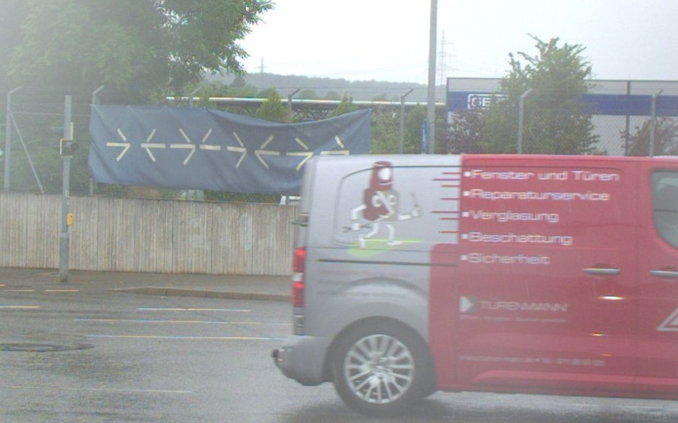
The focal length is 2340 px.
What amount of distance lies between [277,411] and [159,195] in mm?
28000

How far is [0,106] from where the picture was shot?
47.0 metres

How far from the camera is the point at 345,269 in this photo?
16.2m

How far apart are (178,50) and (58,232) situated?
19.1 feet

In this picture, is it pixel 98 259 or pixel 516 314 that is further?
pixel 98 259

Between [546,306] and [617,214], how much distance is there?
812 millimetres

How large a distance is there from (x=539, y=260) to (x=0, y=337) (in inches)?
414

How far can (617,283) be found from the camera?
52.2ft

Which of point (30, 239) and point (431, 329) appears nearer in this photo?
point (431, 329)

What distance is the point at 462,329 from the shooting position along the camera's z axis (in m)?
16.0

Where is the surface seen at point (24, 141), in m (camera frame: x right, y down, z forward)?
(-6.37, -1.42, 47.22)

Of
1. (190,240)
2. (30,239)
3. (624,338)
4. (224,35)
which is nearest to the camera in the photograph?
(624,338)

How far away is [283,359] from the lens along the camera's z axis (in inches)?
640

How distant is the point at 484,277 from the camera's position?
16016mm

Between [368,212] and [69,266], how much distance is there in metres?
29.8

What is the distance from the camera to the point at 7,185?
161ft

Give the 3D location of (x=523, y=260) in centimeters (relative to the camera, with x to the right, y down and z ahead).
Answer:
(125, 33, 1599)

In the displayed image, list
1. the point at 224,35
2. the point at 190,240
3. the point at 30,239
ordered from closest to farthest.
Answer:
the point at 190,240
the point at 30,239
the point at 224,35

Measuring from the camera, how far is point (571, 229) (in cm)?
1597

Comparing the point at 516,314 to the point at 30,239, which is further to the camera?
the point at 30,239

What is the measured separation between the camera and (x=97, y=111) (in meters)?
48.6

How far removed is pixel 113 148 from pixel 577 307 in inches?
1175

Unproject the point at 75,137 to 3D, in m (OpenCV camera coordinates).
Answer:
(-5.67, -1.58, 50.27)
